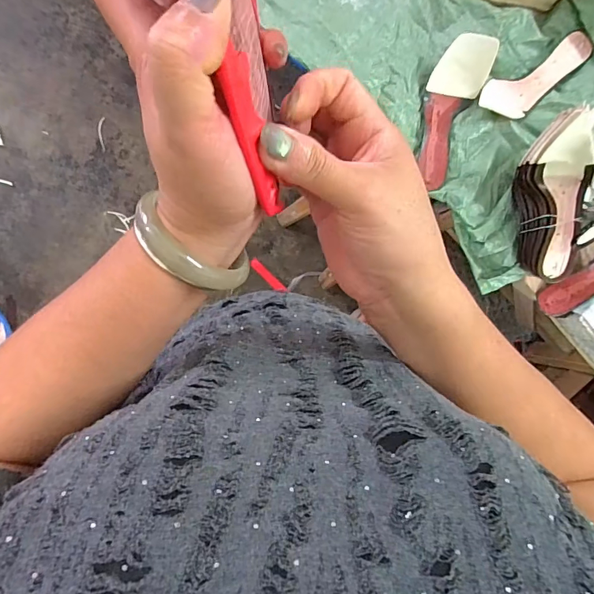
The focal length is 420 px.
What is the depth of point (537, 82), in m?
0.673
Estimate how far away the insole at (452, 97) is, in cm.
67.5
